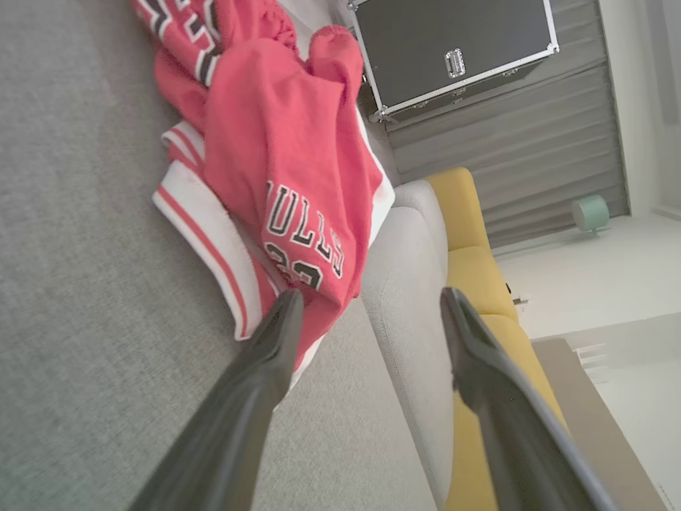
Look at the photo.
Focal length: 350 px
Input: Now find how far point 596,201 is from the garment at 282,141. Give it in m.
Output: 3.45
Input: dist point 596,303 to point 186,358 (m)?
Output: 2.41
Input: Which is farther away in this picture, point 596,201 or the garment at 282,141?
Output: point 596,201
Input: Range to point 586,228 (m)?
Output: 2.88
Input: Compute the depth of point 596,303 in camera coordinates. Give it in m.
Output: 1.95
Input: Quick one: depth of point 186,358 (m)?
Output: 0.17
Input: Does the camera see point 315,133 at a greater distance than point 42,449?
Output: Yep.
Input: Depth to point 152,284, please. Give it in m.
Output: 0.16
